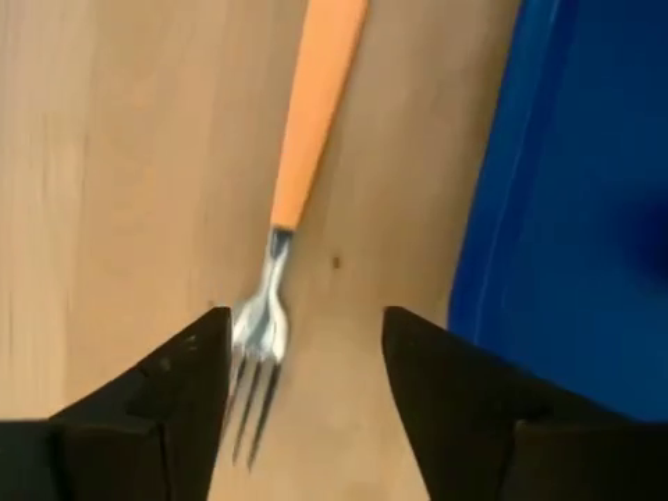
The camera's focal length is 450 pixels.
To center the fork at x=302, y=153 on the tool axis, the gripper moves 1 mm to the right and 35 mm up.
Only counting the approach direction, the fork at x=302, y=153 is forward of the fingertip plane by 68 mm.
